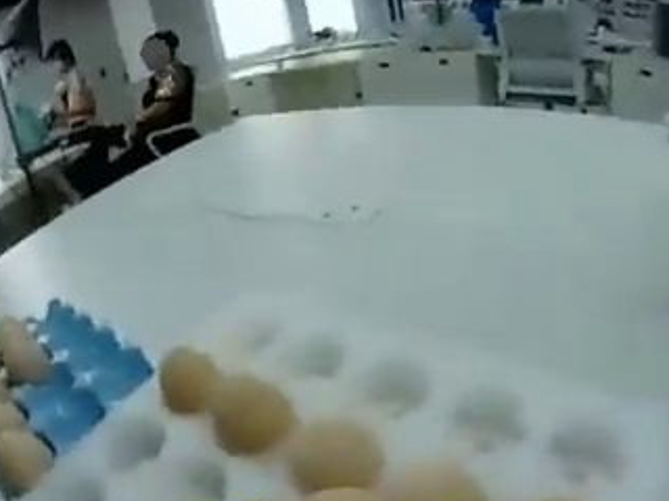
**Compared to point [621, 362], how much farther from the lens is point [70, 38]?
A) 16.672 m
B) 3.660 m
C) 35.581 m
D) 7.812 m**
B) 3.660 m

**Judge whether point [205, 372] lies more than 0.4 m away from the camera.
A) Yes
B) No**
B) No

**If I'm looking through this camera, how far away is point [277, 182]?
A) 1.024 m
B) 0.427 m
C) 0.661 m
D) 1.585 m**
C) 0.661 m

